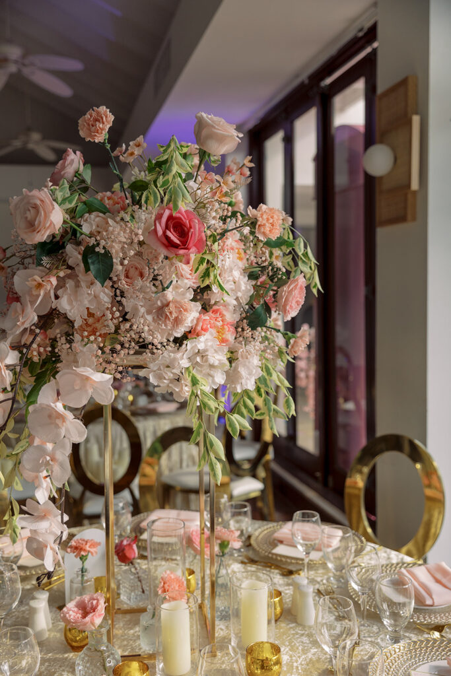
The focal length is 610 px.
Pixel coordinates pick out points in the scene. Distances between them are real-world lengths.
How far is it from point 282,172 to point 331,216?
139 cm

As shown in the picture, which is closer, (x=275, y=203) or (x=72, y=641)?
(x=72, y=641)

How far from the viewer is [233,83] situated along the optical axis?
420cm

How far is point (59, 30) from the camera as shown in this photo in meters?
6.35

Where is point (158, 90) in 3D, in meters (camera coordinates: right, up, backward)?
(-0.54, 2.02, -5.00)

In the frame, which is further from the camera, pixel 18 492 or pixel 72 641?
pixel 18 492

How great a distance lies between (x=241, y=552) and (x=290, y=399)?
0.73m

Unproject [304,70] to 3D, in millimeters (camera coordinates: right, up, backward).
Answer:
(498, 1693, -3887)

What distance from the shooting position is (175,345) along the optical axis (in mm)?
1041

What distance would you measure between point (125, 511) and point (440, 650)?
887 millimetres

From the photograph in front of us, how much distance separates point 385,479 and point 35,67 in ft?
13.4

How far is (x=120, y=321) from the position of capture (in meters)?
1.04

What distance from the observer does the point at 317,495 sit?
13.0 ft

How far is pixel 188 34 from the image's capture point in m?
3.79

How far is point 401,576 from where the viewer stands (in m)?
1.20

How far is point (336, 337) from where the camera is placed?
12.2ft

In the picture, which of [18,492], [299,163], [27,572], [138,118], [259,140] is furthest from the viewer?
[138,118]

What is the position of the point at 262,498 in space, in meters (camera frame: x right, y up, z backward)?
(0.22, -0.95, -3.62)

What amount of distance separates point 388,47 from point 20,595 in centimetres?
240

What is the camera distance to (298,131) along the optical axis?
4.35m

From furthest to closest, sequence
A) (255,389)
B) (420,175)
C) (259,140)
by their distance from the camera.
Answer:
(259,140) → (420,175) → (255,389)

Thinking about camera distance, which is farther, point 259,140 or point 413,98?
point 259,140

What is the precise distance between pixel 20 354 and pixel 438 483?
137 cm
